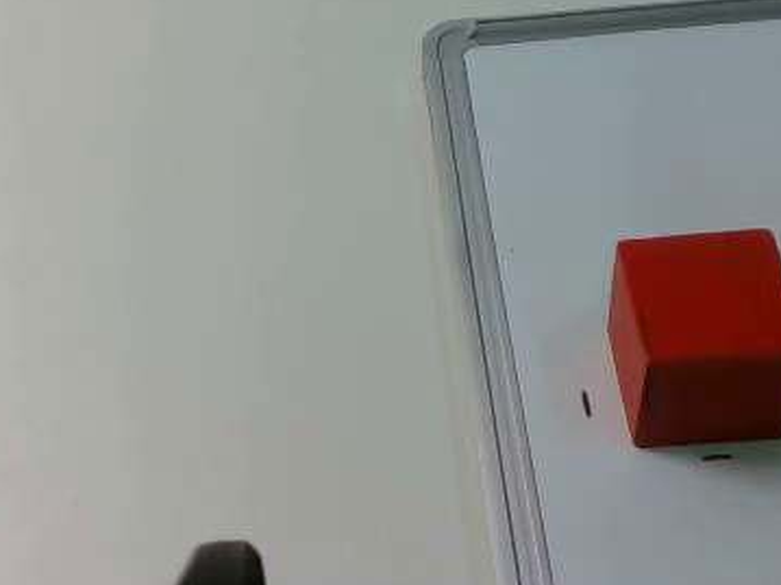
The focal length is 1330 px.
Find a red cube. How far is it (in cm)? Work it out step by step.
Position in the image: (705, 331)
Edge pixels: (702, 233), (718, 443)
Size in the image = √((718 − 702)² + (443 − 233)²) = 211 px
Physical size ≈ 6.9 cm
Distance from the camera = focal length × physical size / size in the image = 1330 × 6.9 / 211 = 43.5 cm
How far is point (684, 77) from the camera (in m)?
0.56
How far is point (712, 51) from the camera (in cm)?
57.5
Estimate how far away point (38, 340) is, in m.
0.50
